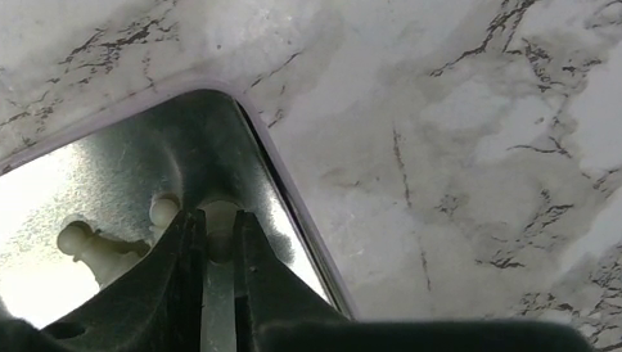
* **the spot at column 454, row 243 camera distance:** 0.188 m
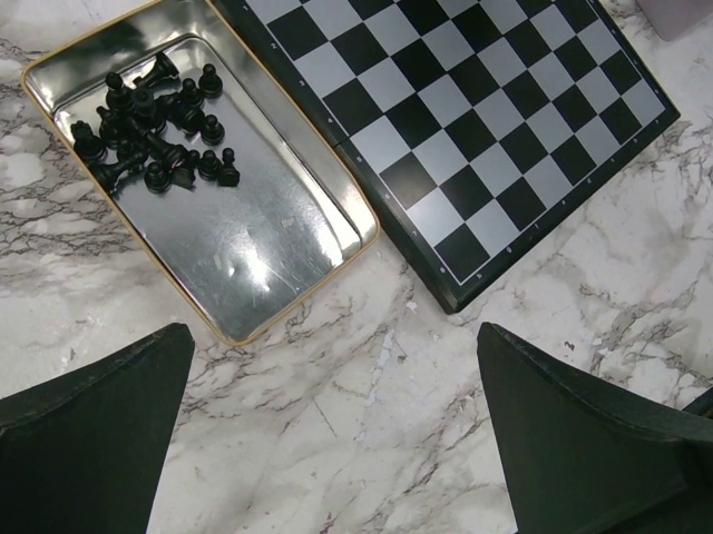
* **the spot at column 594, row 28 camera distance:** 0.406 m
